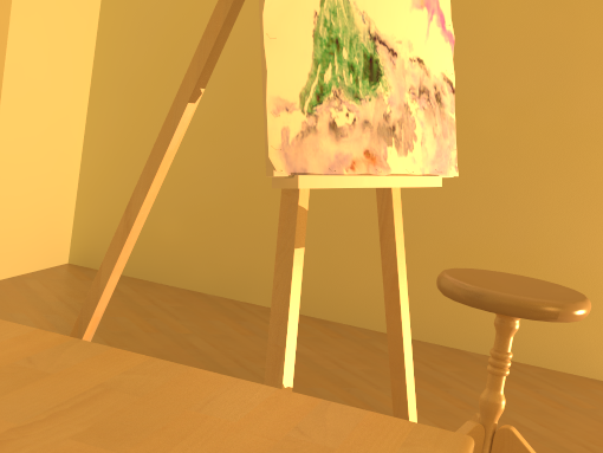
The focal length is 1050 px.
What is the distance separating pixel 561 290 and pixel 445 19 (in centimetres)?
96

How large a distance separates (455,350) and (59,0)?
2125 millimetres

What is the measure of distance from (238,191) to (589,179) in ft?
4.57

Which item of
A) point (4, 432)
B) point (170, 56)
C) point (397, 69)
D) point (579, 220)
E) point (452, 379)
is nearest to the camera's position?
point (4, 432)

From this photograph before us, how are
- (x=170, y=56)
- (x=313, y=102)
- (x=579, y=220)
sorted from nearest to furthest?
(x=313, y=102) < (x=579, y=220) < (x=170, y=56)

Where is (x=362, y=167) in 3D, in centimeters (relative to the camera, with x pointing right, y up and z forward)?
(15, 15, 265)

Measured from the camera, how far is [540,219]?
4135 millimetres

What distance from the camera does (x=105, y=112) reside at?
459cm

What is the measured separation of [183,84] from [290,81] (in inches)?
26.9

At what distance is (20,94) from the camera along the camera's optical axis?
159 inches

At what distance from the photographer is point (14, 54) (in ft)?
12.9

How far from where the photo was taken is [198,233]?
452 cm

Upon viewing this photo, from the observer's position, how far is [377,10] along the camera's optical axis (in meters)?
2.75

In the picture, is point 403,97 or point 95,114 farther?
point 95,114

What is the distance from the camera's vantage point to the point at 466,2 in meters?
4.14

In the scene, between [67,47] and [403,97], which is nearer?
[403,97]

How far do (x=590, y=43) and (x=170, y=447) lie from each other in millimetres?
3706

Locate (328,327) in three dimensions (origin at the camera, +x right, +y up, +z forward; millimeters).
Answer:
(104, -405, 4273)

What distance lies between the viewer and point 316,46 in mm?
2470

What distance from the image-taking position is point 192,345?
363 cm

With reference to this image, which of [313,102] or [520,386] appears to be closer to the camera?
[313,102]

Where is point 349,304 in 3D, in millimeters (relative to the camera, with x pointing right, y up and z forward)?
(193, -321, 4367)

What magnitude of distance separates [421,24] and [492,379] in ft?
3.39
